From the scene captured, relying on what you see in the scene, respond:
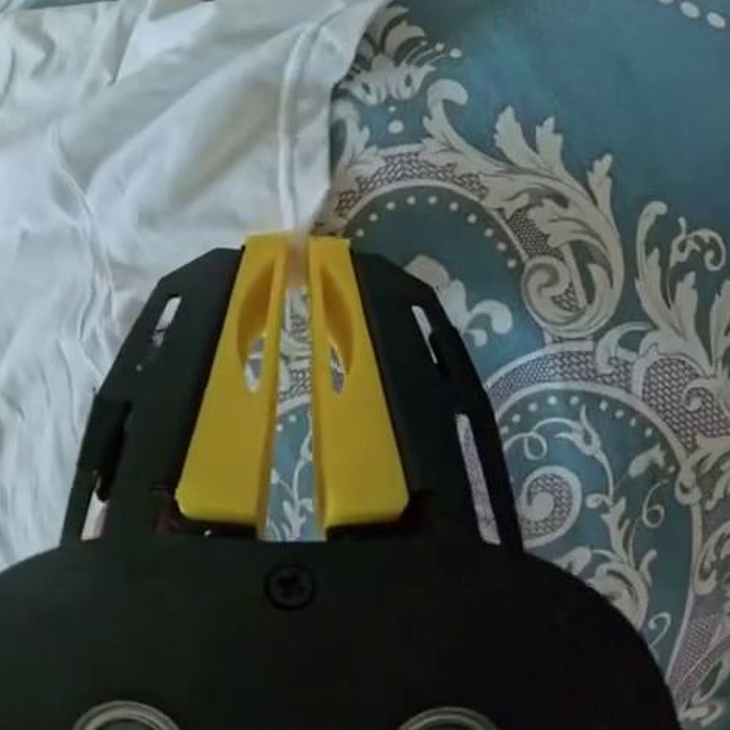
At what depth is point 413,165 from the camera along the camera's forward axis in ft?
0.550

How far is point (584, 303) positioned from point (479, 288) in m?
0.043

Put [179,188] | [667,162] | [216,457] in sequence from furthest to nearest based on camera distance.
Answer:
[179,188] → [667,162] → [216,457]

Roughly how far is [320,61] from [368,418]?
0.547 ft

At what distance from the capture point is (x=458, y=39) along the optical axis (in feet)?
0.521

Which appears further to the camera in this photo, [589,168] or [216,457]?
[589,168]

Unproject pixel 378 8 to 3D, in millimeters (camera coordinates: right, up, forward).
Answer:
(12, 158, 153)

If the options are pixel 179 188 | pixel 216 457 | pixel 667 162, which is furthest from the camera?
pixel 179 188

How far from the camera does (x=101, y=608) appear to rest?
0.148 feet

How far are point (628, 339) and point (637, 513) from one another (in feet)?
0.235

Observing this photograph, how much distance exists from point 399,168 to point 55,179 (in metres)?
0.209

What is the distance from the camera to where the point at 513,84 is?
0.514 ft

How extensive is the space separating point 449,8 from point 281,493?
0.782 ft

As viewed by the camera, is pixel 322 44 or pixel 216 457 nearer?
pixel 216 457

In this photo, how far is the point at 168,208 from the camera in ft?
0.590

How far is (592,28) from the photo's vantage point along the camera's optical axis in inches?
5.74

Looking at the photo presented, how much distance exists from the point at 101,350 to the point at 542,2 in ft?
0.941

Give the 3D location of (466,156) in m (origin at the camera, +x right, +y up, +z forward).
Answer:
(0.044, 0.083, 0.164)

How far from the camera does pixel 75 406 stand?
21.5cm

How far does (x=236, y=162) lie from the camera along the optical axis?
175 millimetres

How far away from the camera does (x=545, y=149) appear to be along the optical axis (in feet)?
0.516

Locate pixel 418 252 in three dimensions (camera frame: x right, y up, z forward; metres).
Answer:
(0.022, 0.044, 0.172)

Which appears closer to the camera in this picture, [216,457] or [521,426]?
[216,457]
